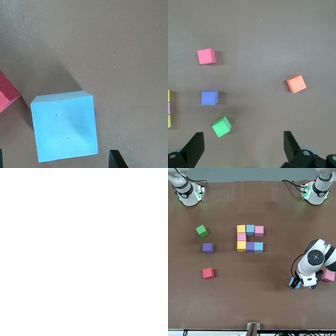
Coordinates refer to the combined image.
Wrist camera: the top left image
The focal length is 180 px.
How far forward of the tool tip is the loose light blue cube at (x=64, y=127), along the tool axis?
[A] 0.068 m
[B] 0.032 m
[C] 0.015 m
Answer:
C
